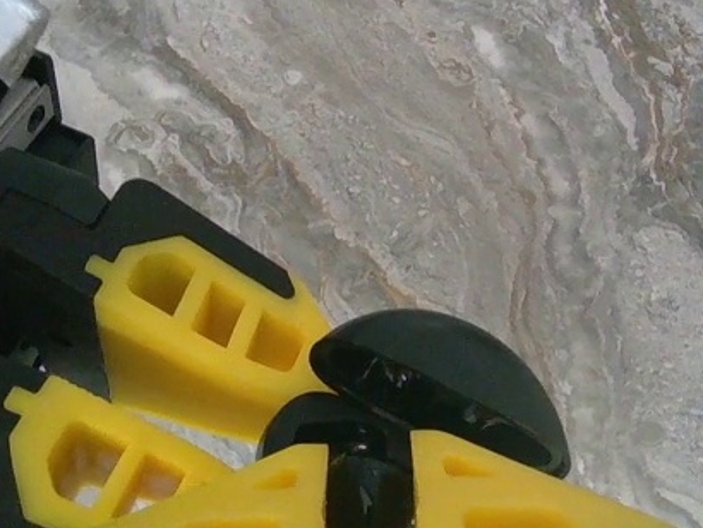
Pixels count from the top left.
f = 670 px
Question: what depth is point column 570, row 196 at
Roughly is fine. Tell me briefly.
Answer: About 34 cm.

Question: Point column 624, row 378 — depth? Roughly is fine. Tell me briefly.
Answer: 31 cm or so.

Question: Where along the depth axis is point column 323, row 213, counting from the camera? Roughly is fine. Tell me briefly.
Answer: The camera is 35 cm from point column 323, row 213.

Question: Tell me how far into the scene point column 695, row 156 sits, measured from the camera. Roughly is fine. Tell me briefly.
Answer: It's about 34 cm away.

Question: camera to point column 263, row 108 distance pls
Roughly is fine. Tell me briefly.
Answer: The camera is 38 cm from point column 263, row 108.

Question: What's the range from the camera to point column 391, row 88? Roughly is fine. Tell me briefly.
Answer: About 37 cm from the camera.

Question: Can you estimate how far point column 570, row 196 is from point column 263, row 108? Roughly is fine. Tell me briefly.
Answer: Around 17 cm, point to point.

